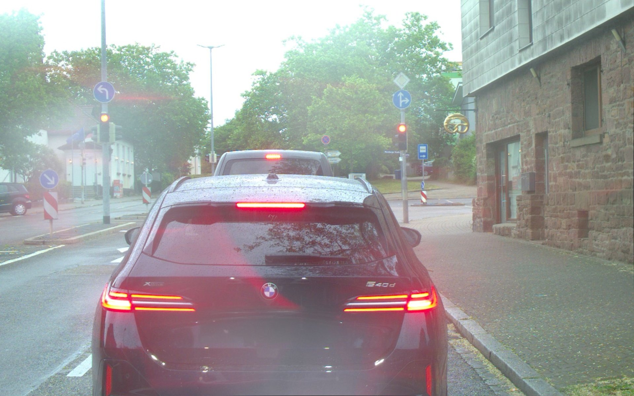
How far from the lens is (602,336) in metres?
9.84

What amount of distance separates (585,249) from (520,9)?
5.78 meters

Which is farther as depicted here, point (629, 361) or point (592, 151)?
point (592, 151)

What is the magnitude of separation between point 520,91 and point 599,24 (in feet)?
20.9

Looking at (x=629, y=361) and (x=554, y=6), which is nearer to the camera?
(x=629, y=361)

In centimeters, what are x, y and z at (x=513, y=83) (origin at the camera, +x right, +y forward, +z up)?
(421, 2392, 232)

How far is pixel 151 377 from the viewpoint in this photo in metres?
5.26

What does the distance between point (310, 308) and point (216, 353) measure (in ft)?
1.58

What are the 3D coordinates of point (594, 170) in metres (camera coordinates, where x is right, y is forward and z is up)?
(4.53, 18.36, 0.39)

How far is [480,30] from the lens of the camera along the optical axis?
26291 mm

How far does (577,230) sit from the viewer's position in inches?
748

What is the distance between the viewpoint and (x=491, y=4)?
25.1 meters

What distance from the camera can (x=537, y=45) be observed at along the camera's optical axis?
70.3 ft

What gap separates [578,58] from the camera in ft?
63.0

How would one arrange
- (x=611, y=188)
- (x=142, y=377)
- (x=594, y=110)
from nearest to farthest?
(x=142, y=377), (x=611, y=188), (x=594, y=110)

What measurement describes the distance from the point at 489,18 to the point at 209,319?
2078 cm

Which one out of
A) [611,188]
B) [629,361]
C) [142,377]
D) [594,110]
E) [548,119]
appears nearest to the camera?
[142,377]

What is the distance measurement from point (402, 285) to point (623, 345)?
457 centimetres

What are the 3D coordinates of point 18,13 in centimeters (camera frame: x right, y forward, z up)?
(-1565, 5976, 949)

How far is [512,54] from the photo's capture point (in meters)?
22.9

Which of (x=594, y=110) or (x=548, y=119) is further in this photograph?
(x=548, y=119)

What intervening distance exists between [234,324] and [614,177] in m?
13.0

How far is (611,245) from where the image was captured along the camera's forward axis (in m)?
17.2
